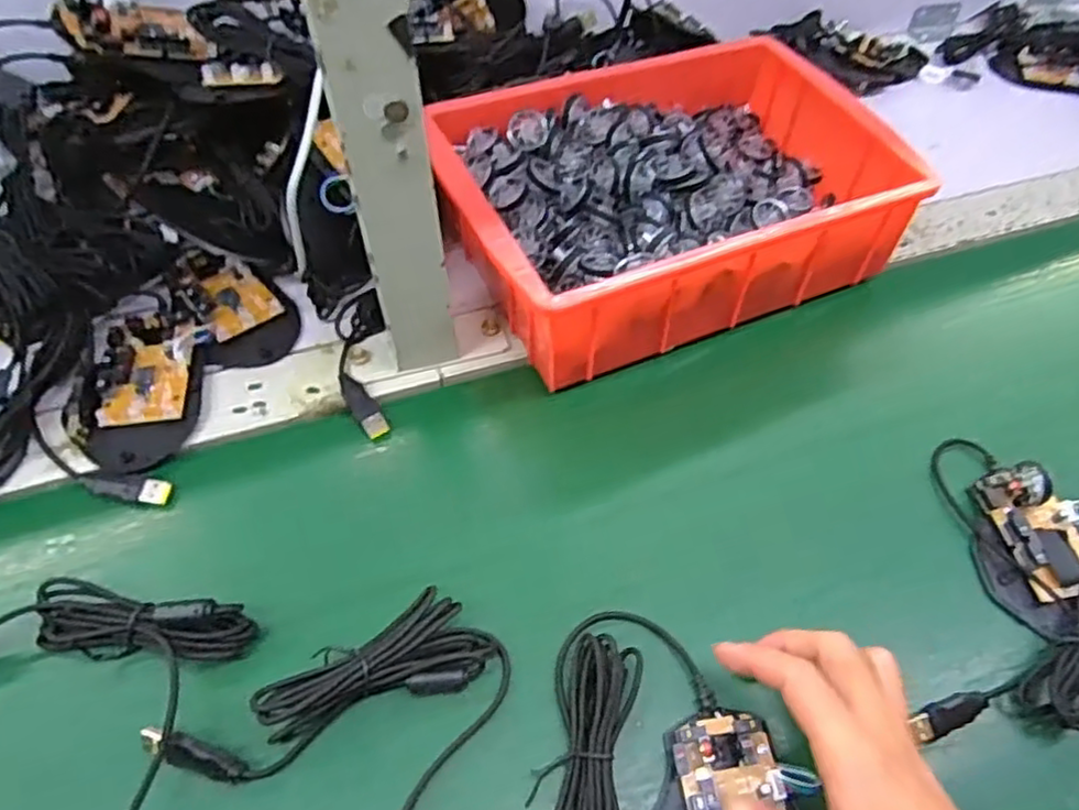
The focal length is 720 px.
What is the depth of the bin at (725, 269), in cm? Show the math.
Endpoints: (470, 260), (877, 115)
Actual size ≈ 30.0 cm
Size in pixels = √((877 - 470)² + (260 - 115)²) = 432 px
Depth = focal length × actual size / size in pixels = 720 × 30.0 / 432 = 50.0 cm
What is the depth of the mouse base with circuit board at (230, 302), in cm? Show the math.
Endpoints: (175, 309), (297, 310)
Actual size ≈ 7.9 cm
Size in pixels = √((297 - 175)² + (310 - 309)²) = 122 px
Depth = focal length × actual size / size in pixels = 720 × 7.9 / 122 = 46.6 cm
